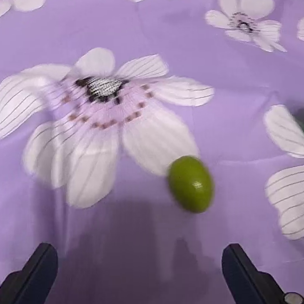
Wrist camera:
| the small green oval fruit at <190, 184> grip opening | 34 millimeters |
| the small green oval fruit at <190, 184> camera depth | 189 millimeters |
